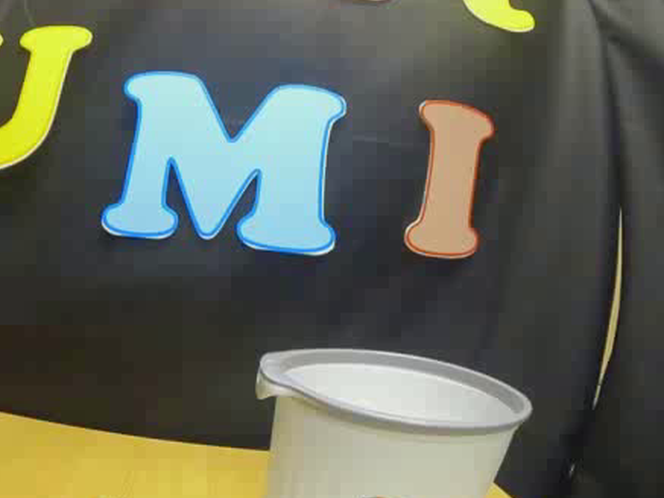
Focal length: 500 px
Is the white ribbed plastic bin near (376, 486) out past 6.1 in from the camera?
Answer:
yes
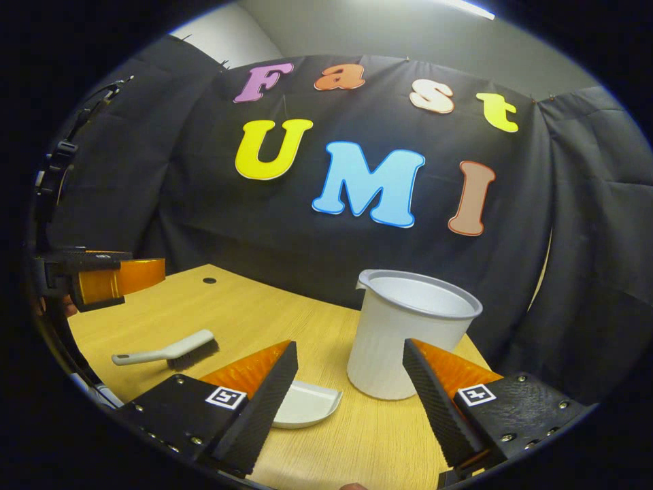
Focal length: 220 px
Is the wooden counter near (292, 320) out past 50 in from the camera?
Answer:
no
